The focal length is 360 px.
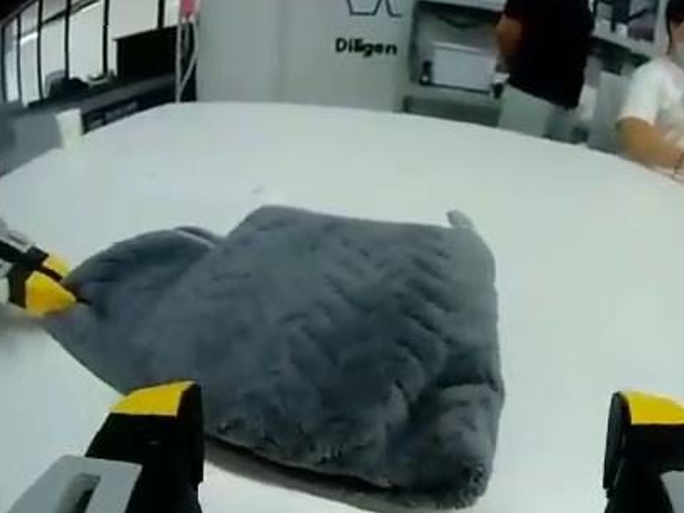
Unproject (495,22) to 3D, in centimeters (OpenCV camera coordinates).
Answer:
(100.6, -161.0, 191.4)

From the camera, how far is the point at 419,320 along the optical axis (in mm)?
167

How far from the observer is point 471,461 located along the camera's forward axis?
4.80 inches

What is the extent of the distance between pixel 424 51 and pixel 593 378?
250.9cm

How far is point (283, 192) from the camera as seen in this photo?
438mm

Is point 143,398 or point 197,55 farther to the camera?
point 197,55

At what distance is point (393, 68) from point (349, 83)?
34.9cm

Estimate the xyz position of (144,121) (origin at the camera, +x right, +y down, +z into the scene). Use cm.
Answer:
(-56.4, -35.9, 84.1)

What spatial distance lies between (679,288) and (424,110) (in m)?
2.209

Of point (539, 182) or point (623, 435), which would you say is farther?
point (539, 182)

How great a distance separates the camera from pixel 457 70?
6.148ft

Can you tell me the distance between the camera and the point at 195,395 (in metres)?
0.105

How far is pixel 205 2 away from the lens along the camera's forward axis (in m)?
2.107

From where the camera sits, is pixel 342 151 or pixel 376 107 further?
pixel 376 107

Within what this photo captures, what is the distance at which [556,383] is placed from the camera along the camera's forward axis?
0.196m

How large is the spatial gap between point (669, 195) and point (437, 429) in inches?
31.70

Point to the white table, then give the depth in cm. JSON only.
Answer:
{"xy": [645, 283], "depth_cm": 28.0}

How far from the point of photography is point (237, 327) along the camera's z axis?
179 mm
